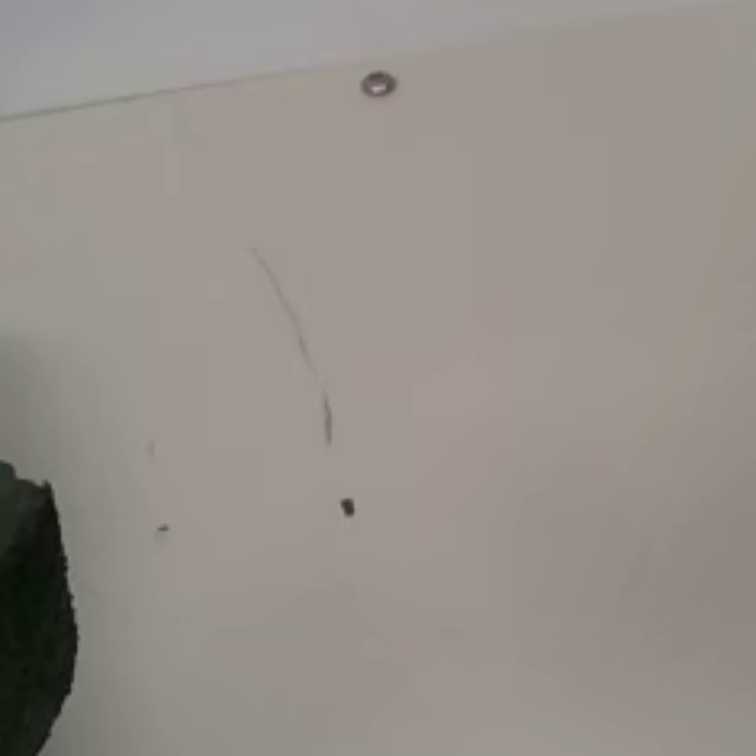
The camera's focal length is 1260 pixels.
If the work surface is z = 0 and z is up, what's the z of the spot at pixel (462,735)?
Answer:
0 cm
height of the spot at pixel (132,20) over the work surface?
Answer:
3 cm
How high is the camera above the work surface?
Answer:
33 cm
